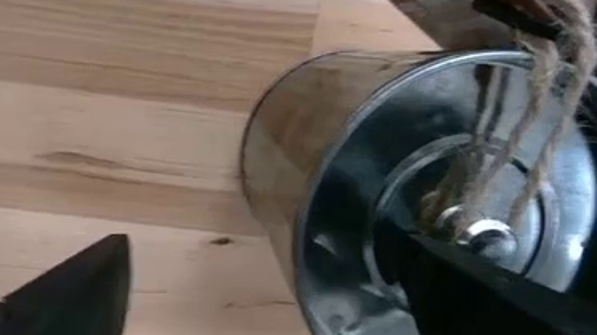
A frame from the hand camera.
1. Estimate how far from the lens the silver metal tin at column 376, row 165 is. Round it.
10 centimeters
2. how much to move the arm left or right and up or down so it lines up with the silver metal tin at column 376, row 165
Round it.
right: 2 centimeters, then up: 2 centimeters
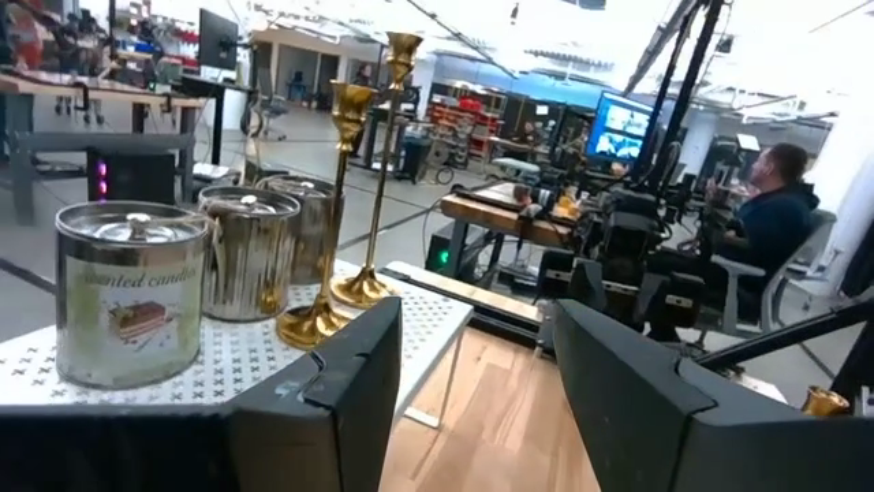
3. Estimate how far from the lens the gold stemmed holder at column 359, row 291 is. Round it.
42 centimeters
